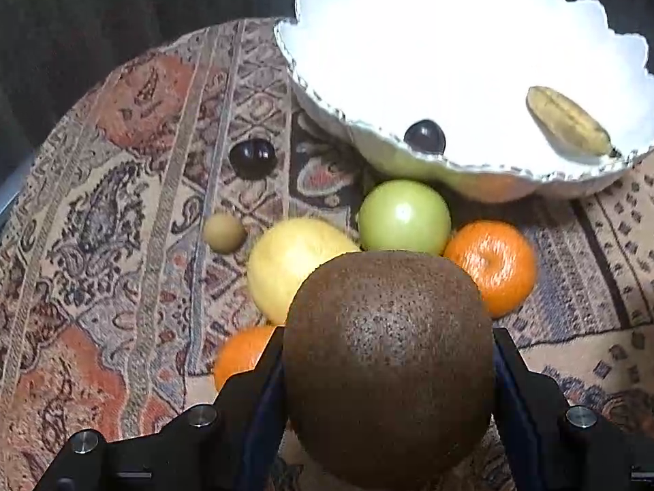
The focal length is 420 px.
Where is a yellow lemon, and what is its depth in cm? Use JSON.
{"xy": [286, 260], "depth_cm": 17.5}
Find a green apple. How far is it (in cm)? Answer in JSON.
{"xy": [403, 216], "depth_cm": 20.3}
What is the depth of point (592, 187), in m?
0.204
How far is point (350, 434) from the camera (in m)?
0.082
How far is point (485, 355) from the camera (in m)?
0.094
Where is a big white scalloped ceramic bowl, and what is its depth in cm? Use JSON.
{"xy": [633, 65], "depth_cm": 27.6}
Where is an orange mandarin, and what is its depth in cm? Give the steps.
Location: (497, 264)
Endpoints: (466, 223), (526, 298)
Size in the image = √((526 − 466)² + (298 − 223)²) = 96 px
True size ≈ 4.8 cm
Distance from the camera = focal length × true size / size in the image = 420 × 4.8 / 96 = 21.0 cm
